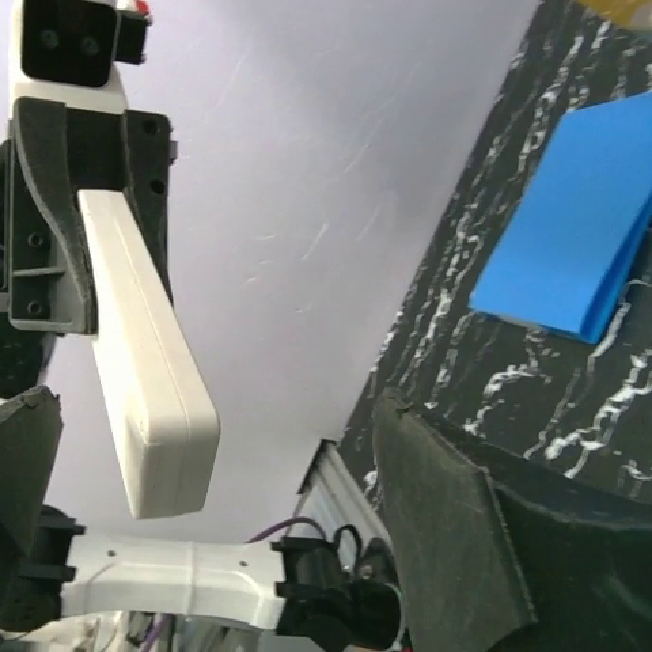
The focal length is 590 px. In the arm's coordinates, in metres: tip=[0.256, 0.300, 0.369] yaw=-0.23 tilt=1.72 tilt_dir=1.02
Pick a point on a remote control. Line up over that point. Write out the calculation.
Remote control: at (141, 340)
Spot straight below the gripper: (211, 401)
Gap right in the picture ≈ -0.001 m
Gap up in the picture ≈ 0.019 m
Picture right, in the arm's axes = (cos(yaw), sin(yaw)) = (cos(-0.23), sin(-0.23)) = (0.974, -0.228)
Picture up, in the arm's axes = (-sin(yaw), cos(yaw)) = (0.228, 0.974)
Move = gap right · picture right + gap up · picture up = -0.001 · (0.974, -0.228) + 0.019 · (0.228, 0.974) = (0.003, 0.019) m
Target = tip + move = (0.256, 0.300) + (0.003, 0.019) = (0.259, 0.319) m
Distance to move = √(0.003² + 0.019²) = 0.019 m
Lined up before moving (within 0.02 m)? 0.019 < 0.02, so yes
